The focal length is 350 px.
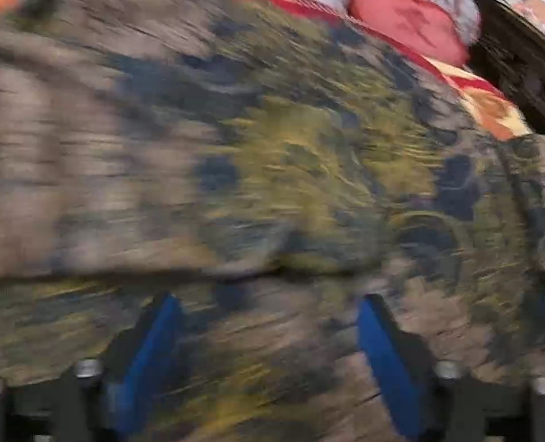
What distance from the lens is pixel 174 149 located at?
156 millimetres

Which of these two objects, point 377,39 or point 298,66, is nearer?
point 298,66

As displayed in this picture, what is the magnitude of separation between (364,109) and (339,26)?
11.1cm

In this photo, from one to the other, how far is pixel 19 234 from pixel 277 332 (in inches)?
4.24

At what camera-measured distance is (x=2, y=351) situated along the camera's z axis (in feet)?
0.299

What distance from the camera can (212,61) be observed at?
0.610 ft

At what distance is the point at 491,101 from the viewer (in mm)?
518

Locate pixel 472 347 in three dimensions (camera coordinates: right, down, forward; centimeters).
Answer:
(11.9, 7.6, 17.5)

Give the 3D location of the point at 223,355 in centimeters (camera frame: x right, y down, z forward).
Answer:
(-1.9, 5.2, 12.7)

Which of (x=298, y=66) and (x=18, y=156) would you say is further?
(x=298, y=66)

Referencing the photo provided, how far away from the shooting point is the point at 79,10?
0.488ft

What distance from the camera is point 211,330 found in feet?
0.431

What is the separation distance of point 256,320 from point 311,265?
0.135 ft

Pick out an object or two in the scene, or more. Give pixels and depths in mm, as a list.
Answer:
- patterned garment (223, 137): 173 mm

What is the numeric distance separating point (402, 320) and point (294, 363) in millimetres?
70

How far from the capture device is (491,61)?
3.392 ft

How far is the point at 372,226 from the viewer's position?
0.653 ft

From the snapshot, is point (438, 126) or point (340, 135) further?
point (438, 126)
